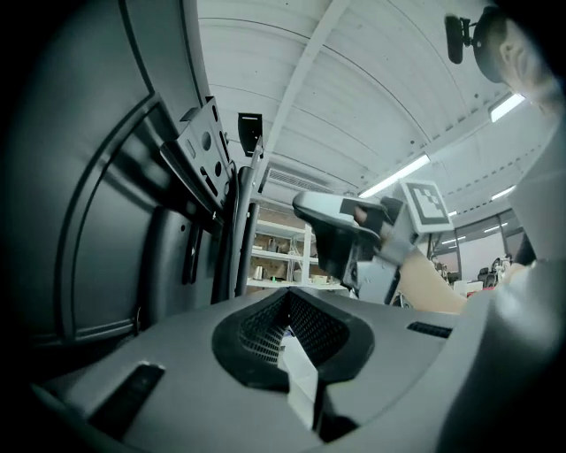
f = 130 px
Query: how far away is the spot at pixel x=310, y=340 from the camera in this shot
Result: Its depth is about 7.6 cm.
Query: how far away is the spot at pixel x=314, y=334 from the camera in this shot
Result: Its depth is about 7.4 cm.
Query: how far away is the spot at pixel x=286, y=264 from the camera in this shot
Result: Its depth is about 254.8 cm.
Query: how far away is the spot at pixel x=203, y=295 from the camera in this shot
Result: Its depth is about 29.7 cm.
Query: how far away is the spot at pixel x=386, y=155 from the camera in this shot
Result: Its depth is about 163.0 cm.
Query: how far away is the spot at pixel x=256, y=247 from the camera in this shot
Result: Its depth is about 178.6 cm.
